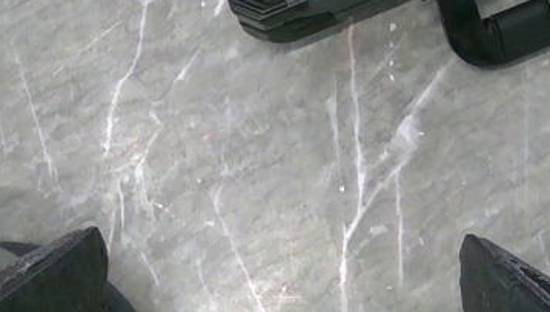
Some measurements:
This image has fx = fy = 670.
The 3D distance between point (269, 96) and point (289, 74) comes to 17 mm.
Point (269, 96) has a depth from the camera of 376 mm.
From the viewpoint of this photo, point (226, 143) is 375 mm away.
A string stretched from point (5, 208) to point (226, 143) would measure 135 mm.
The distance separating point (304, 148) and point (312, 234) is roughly 48 mm.
